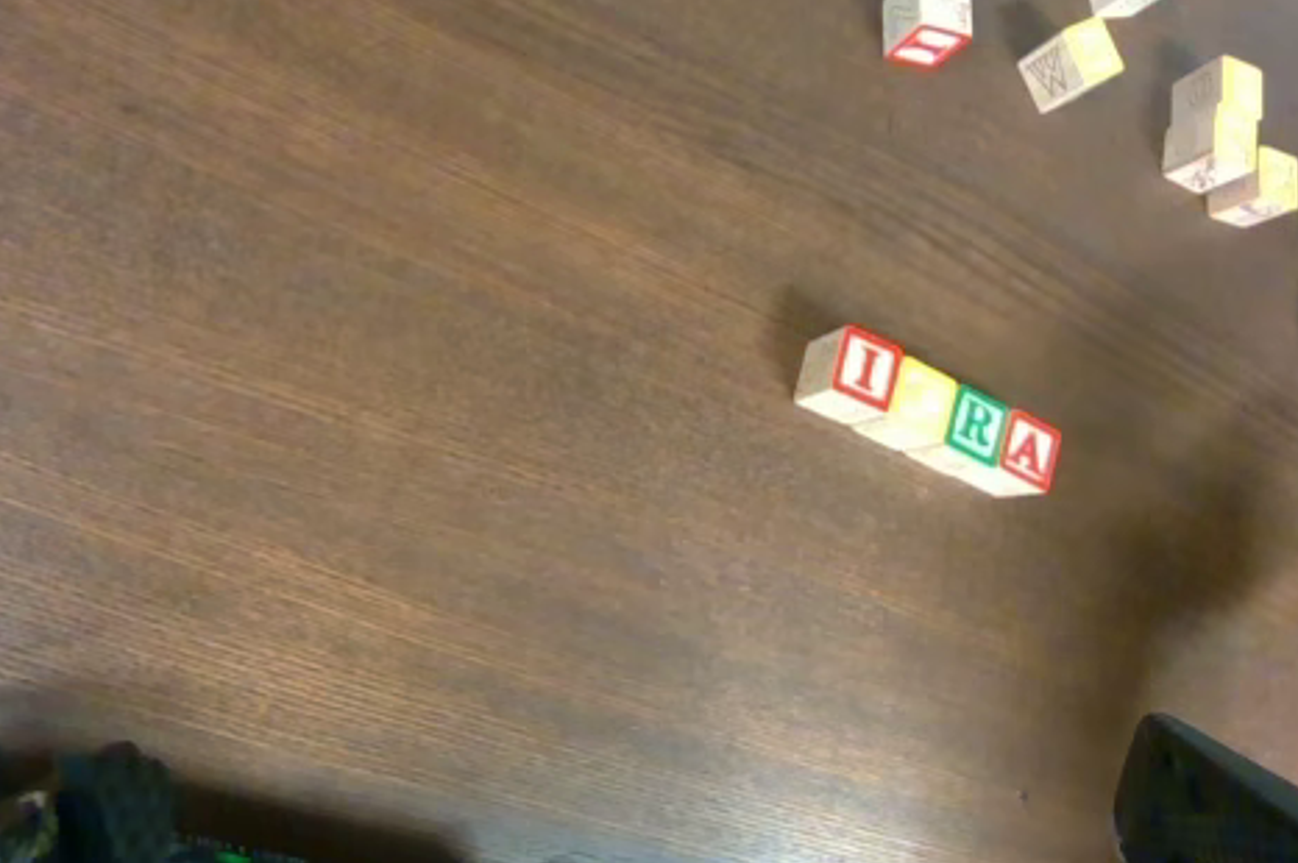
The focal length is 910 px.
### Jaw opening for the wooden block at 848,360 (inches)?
approx. 1.5 inches

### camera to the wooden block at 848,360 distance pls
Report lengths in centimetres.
approx. 37.9 centimetres

